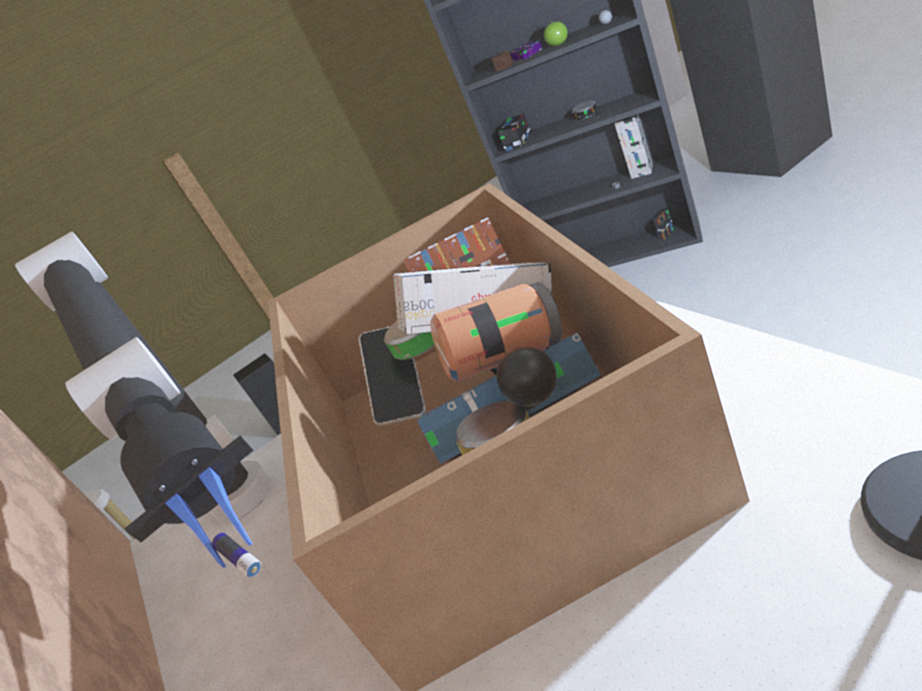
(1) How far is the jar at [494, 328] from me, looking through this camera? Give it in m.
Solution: 0.796
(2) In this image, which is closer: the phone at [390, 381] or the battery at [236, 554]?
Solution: battery
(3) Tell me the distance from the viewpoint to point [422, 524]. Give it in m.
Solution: 0.615
